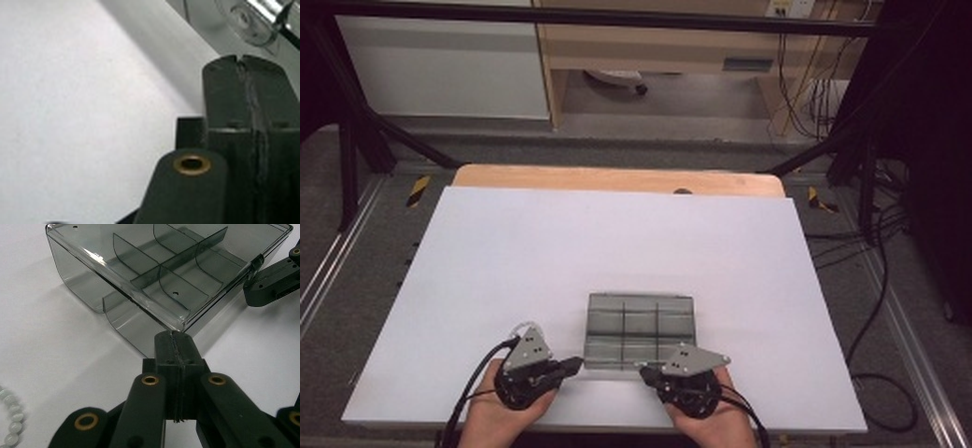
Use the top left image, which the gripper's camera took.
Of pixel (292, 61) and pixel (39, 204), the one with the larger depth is pixel (39, 204).
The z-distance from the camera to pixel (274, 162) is 7.3 cm.
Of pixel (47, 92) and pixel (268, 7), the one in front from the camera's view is pixel (268, 7).
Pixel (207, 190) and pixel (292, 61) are 3.0 cm apart.
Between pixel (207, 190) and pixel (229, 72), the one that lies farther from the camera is pixel (229, 72).
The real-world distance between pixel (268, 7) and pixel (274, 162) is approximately 3.2 cm.
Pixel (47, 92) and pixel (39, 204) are 3.5 cm apart.
